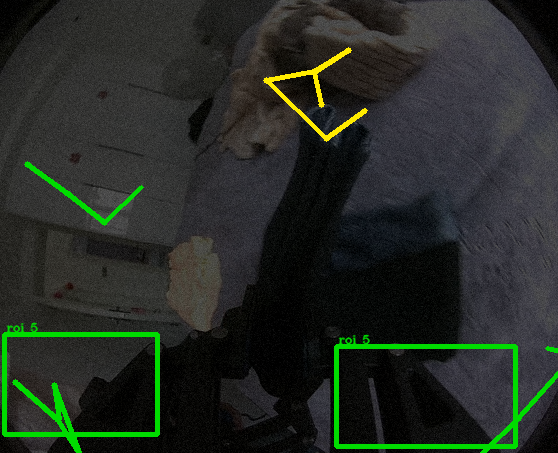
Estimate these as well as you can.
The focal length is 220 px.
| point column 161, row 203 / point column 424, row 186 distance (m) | 1.968 |
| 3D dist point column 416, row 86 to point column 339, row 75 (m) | 0.133 |
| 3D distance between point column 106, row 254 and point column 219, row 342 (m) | 3.125 |
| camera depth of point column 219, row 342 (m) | 0.071 |
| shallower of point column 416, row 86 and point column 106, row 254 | point column 416, row 86 |
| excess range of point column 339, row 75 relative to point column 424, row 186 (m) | 0.076 |
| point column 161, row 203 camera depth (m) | 1.740 |
